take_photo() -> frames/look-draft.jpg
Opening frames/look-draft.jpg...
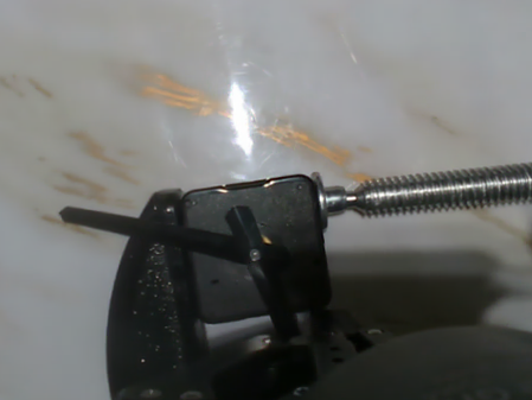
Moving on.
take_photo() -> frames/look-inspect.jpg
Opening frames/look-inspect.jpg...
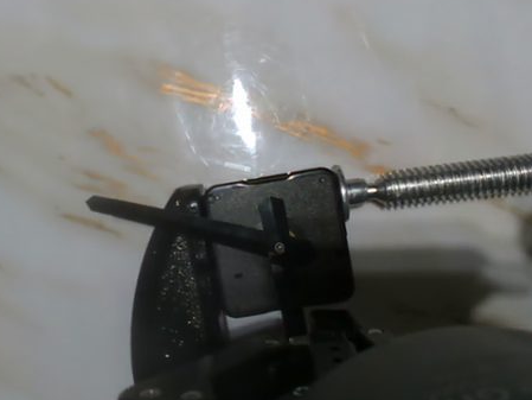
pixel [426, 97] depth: 24 centimeters
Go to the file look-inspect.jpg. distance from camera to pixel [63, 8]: 24 centimeters
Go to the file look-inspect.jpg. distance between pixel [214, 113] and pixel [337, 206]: 7 centimeters
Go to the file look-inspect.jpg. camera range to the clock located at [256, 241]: 21 centimeters
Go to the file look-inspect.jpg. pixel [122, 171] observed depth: 24 centimeters
